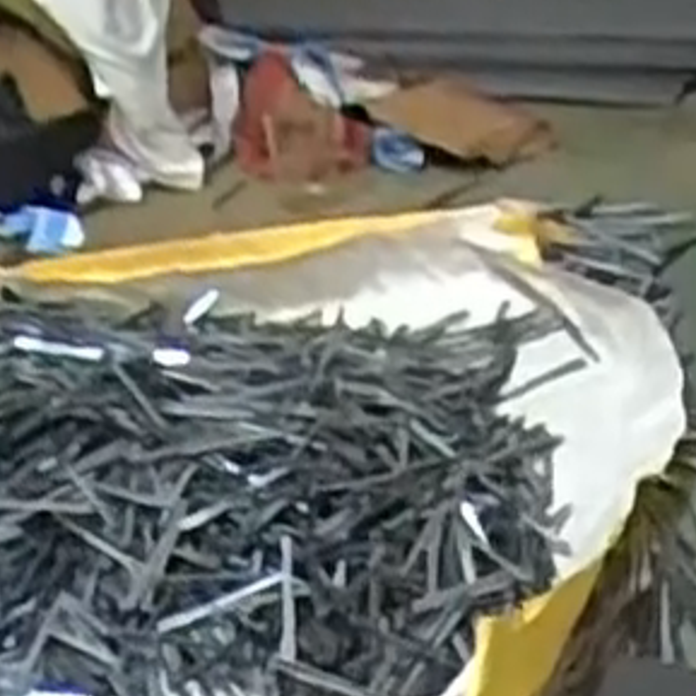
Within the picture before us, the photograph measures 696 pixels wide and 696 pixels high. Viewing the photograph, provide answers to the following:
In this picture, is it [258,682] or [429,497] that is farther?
[429,497]

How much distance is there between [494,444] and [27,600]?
0.287m

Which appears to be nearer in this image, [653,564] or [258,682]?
[258,682]

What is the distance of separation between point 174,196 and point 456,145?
256 mm

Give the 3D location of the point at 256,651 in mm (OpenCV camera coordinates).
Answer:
(-43, 141, 702)

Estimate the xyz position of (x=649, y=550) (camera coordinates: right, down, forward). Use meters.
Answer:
(0.157, 0.105, 0.783)

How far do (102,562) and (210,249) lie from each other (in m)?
0.398

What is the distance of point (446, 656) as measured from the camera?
2.323 feet

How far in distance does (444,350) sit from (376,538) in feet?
0.885

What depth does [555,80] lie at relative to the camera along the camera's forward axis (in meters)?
1.536

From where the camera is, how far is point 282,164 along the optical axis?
1.405m

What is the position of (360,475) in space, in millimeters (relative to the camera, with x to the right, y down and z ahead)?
(6, 68, 811)

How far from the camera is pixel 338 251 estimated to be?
43.15 inches

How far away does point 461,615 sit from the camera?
0.714m

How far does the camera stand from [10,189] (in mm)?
1392

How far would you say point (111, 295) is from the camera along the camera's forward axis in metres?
1.121

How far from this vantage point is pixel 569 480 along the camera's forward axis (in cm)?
85.4

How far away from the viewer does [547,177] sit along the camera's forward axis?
1421 millimetres

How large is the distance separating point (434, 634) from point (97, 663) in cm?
15.8

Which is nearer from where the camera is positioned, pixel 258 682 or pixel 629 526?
pixel 258 682

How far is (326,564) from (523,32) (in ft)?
3.075
